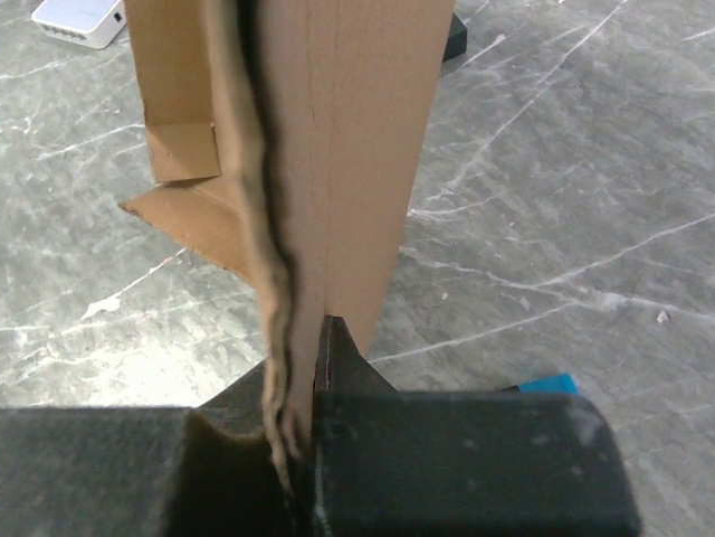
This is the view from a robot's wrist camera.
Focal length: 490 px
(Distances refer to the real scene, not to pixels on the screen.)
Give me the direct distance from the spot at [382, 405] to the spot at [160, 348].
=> 37.1cm
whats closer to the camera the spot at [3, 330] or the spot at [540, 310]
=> the spot at [540, 310]
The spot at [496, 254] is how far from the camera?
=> 35.6cm
